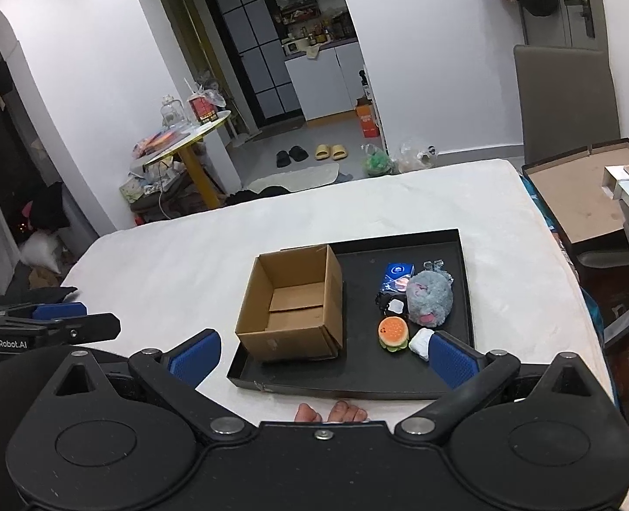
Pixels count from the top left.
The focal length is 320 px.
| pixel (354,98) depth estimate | 2.59m. |
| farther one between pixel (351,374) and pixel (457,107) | Pixel (457,107). |
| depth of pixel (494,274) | 0.51m. |
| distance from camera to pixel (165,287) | 0.84m. |
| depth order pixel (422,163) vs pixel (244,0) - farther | Pixel (244,0). |
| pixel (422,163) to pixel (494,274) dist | 1.24m. |
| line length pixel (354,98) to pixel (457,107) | 1.33m. |
